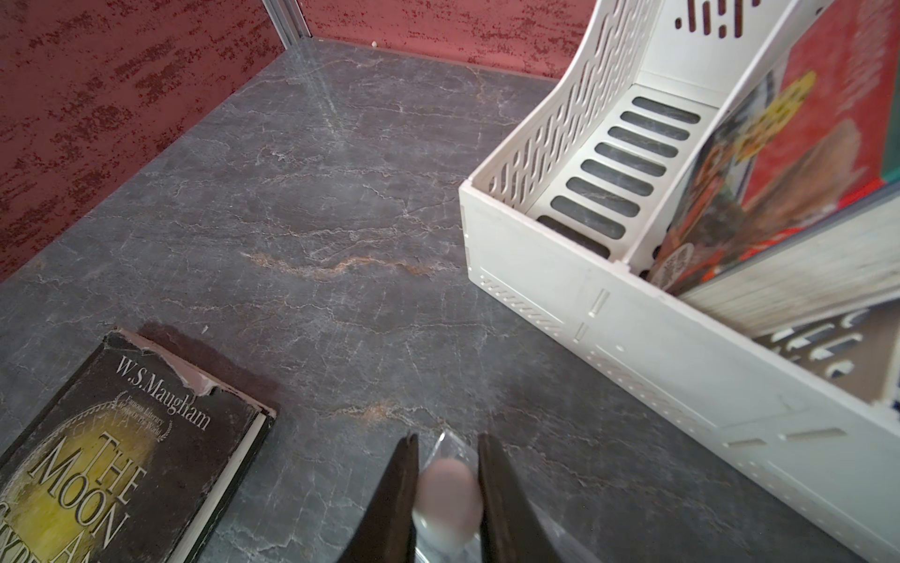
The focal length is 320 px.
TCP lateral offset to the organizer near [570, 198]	10 centimetres to the right.
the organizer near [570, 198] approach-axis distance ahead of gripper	19 centimetres.
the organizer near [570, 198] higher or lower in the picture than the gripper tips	Higher.
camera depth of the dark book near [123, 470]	18 centimetres.
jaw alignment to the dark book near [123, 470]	19 centimetres to the left / 9 centimetres down.
